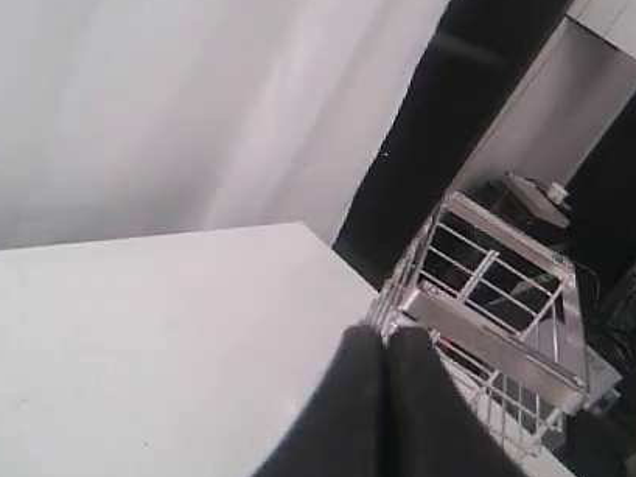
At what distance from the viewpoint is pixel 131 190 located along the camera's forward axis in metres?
0.694

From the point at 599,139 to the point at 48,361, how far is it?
3.155 metres

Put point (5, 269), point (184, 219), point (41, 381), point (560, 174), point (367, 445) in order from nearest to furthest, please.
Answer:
point (367, 445), point (41, 381), point (5, 269), point (184, 219), point (560, 174)

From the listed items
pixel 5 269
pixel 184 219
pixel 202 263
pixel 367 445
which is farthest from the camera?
pixel 184 219

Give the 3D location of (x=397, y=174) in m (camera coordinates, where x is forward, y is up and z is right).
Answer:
(2.329, 0.195, 0.243)

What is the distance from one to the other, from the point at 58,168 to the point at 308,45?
0.844 ft

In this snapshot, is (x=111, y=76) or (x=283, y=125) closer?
(x=111, y=76)

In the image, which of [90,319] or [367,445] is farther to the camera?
[90,319]

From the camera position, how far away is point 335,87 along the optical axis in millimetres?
807

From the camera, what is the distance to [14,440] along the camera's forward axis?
447 mm

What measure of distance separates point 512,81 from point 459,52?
0.669 ft

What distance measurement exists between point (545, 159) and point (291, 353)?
98.17 inches

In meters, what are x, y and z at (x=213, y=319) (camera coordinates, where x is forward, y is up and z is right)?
(0.636, -0.065, -0.084)

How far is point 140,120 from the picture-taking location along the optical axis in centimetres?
64.0

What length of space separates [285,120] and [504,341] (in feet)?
1.533

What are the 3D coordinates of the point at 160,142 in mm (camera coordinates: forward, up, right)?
(677, 85, -137)

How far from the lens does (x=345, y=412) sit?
9.0cm

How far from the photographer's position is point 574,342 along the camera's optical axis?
0.409 metres

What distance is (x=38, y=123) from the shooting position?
570 mm

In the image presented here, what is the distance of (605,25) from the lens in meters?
2.209

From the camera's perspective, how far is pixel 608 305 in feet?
11.380

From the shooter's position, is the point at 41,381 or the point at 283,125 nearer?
the point at 41,381

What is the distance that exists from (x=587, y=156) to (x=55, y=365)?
3.180 meters
